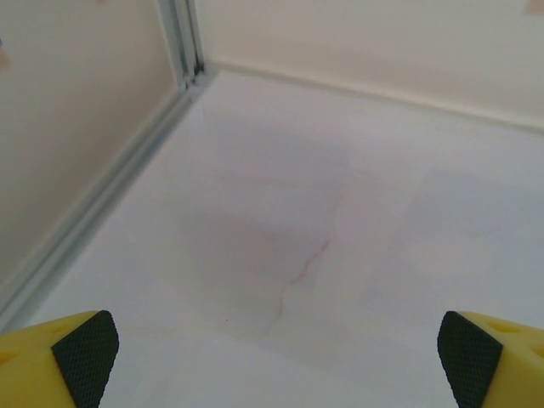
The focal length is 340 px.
Question: How far is the spot at (185, 381) located from the spot at (63, 53), in cm? Leave out the unit.
Answer: 30.8

Question: Please give distance of the spot at (524, 167) from the spot at (80, 309). In cm, please. Leave out the unit.
Answer: 45.5

Question: Pick the farther one: the spot at (344, 104) or the spot at (63, 53).
Answer: spot at (344, 104)

